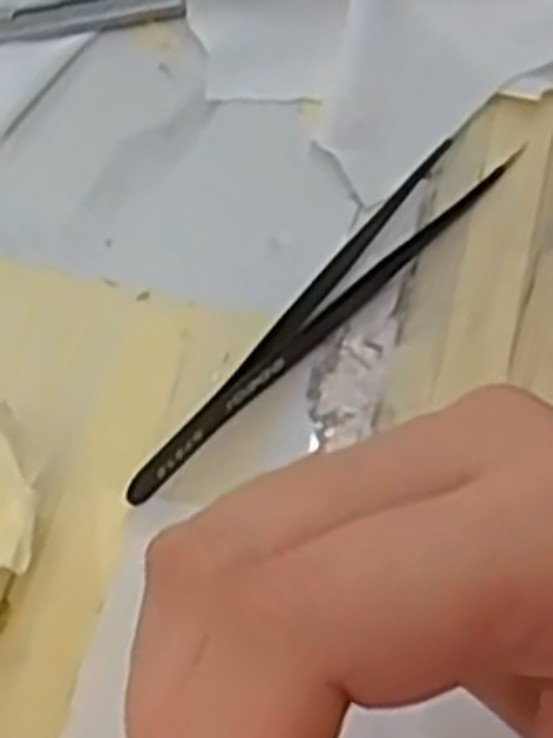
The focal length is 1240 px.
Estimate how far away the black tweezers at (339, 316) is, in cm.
28.1
